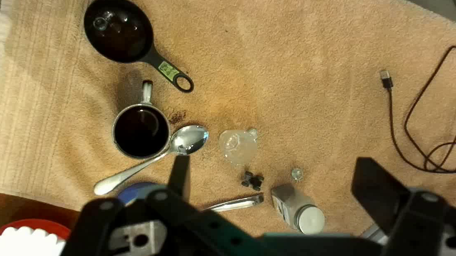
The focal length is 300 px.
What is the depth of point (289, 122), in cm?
51.3
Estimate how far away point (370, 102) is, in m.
0.534
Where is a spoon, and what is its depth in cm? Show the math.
Location: (189, 137)
Opposite edges: (94, 186), (207, 130)
Size in pixels = √((207 − 94)² + (186 − 130)²) = 126 px
Real size ≈ 19.6 cm
Distance from the camera = focal length × real size ÷ size in pixels = 300 × 19.6 ÷ 126 = 46.7 cm
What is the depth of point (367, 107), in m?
0.534
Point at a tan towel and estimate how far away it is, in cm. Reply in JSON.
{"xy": [281, 49], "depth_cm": 49.0}
